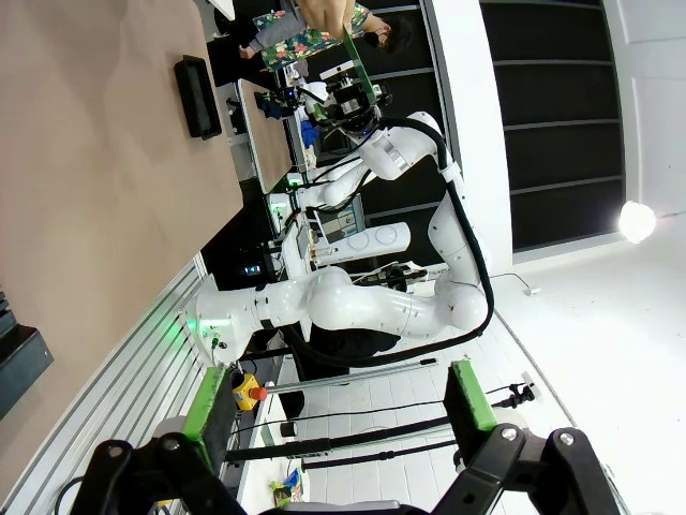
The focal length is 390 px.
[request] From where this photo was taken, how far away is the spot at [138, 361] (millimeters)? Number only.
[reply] 642
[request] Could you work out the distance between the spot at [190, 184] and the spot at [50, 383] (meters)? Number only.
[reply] 0.499
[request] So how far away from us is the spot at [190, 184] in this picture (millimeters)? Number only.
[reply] 694
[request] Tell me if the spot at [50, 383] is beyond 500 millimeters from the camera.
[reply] nope
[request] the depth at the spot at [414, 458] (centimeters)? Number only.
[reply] 267.1
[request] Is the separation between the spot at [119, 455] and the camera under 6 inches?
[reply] yep
